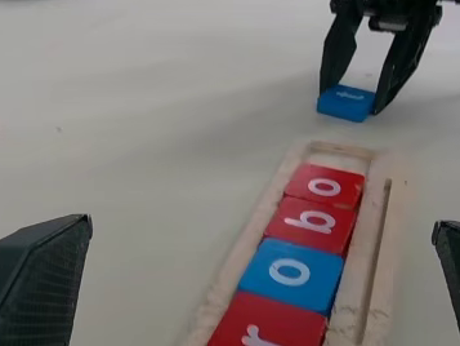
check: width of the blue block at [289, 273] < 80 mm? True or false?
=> true
